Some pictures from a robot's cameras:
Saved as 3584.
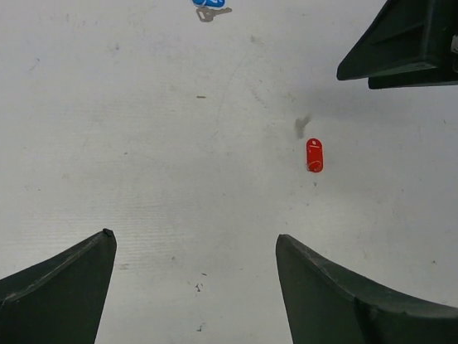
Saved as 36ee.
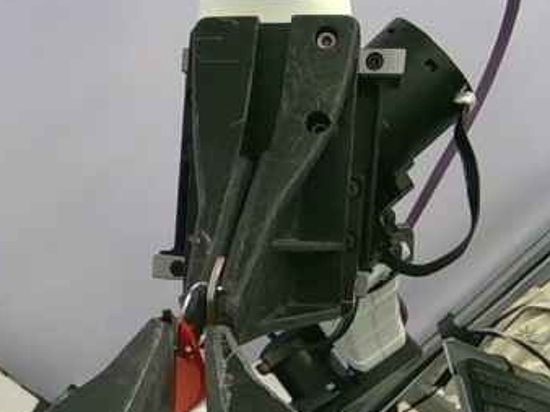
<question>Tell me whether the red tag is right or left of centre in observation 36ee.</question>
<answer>Left.</answer>
